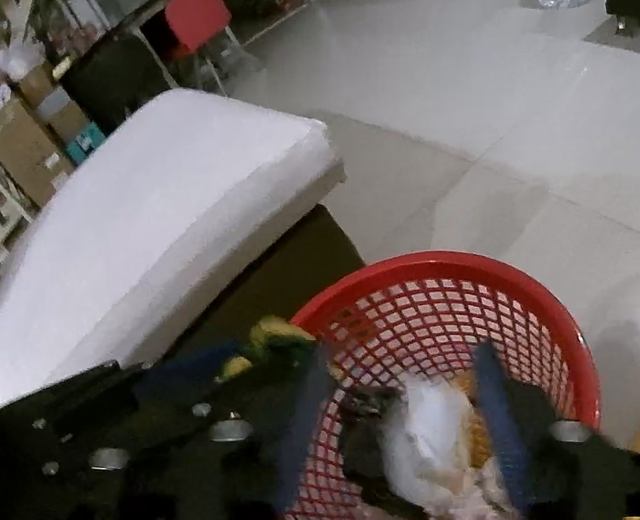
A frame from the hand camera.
Find the real distance, not the image one, between the surface at (177, 74) and the surface at (570, 132). Answer in a sentence. As the crow flies, the surface at (177, 74) to the surface at (570, 132) is 2.31 meters.
Quick check: how far is the surface at (330, 127) from the surface at (222, 434)? Answer in a sentence. The actual distance between the surface at (330, 127) and the surface at (222, 434) is close to 1.38 meters.
How much distance separates the camera from the surface at (330, 127)? Answer in a sentence. Along the camera's viewing axis, the surface at (330, 127) is 1.37 meters out.
Checking: how far is the surface at (570, 132) from my camera right now? Answer in a sentence. In camera coordinates, the surface at (570, 132) has a depth of 0.80 meters.
Report the depth value at the surface at (242, 211). Answer in a sentence. In this image, the depth of the surface at (242, 211) is roughly 0.44 meters.
Which is closer to where the photo was taken from, the surface at (222, 434) or the surface at (395, 89)? Answer in a sentence. In the comparison between the surface at (222, 434) and the surface at (395, 89), the closer to the camera is the surface at (222, 434).
Depth to the surface at (177, 74), please. Answer in a sentence. From the lens, the surface at (177, 74) is about 2.36 meters away.
How far is the surface at (310, 37) from where the picture was taken? Answer in a sentence. Seen from the camera, the surface at (310, 37) lies at a depth of 2.33 meters.
